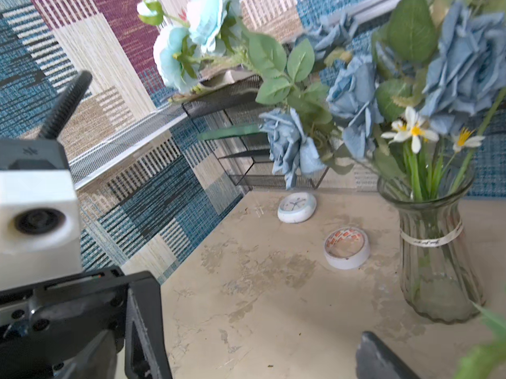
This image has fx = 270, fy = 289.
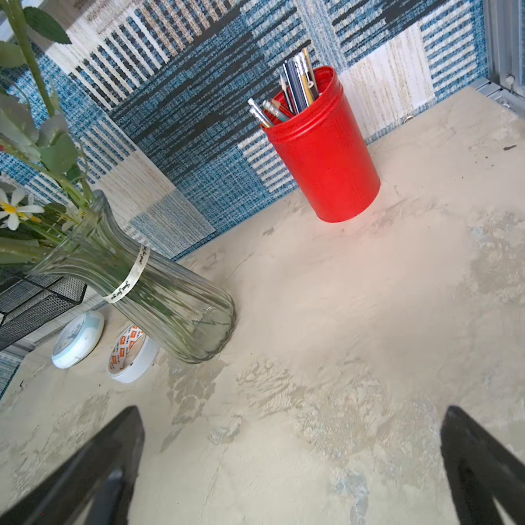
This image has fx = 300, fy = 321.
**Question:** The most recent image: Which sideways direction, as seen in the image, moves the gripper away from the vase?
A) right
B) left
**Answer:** A

